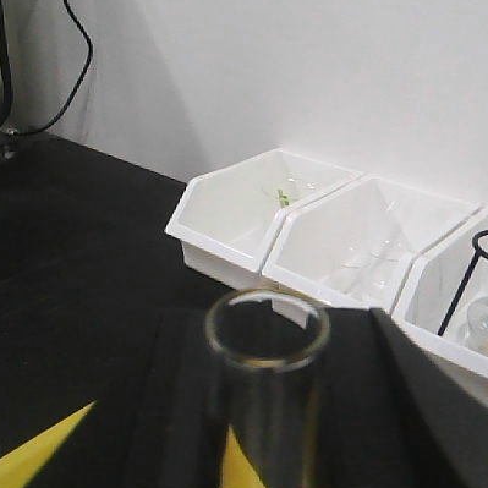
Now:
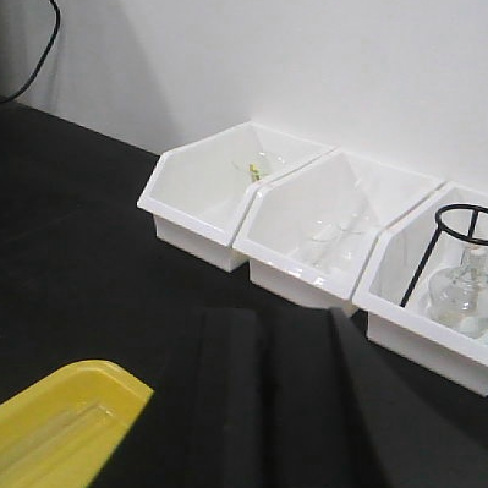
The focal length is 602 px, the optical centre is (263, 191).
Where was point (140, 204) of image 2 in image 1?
[168, 231]
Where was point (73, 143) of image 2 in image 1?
[103, 173]
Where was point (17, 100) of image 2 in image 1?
[49, 131]
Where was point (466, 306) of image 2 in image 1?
out of view
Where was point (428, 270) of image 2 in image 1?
[466, 299]
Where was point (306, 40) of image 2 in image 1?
[335, 66]
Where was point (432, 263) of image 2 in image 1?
[470, 291]
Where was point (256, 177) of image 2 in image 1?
[285, 203]
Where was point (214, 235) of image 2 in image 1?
[243, 262]
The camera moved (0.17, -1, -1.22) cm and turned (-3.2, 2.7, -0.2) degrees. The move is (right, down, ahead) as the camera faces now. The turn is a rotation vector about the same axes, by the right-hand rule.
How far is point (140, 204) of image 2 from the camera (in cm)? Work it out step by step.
In image 1: (168, 231)
Lens distortion: small
Corrected for the turn = (168, 231) rotated by (3.2, -2.7, 0.2) degrees = (139, 197)
Shift in y = 197 - 204 = -7 px, too small to triangulate
Estimated depth ≈ 79.0 cm
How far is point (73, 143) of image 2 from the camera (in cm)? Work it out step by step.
In image 1: (103, 173)
Lens distortion: small
Corrected for the turn = (103, 173) rotated by (3.2, -2.7, 0.2) degrees = (72, 138)
Shift in y = 138 - 143 = -5 px, too small to triangulate
Estimated depth ≈ 112.2 cm
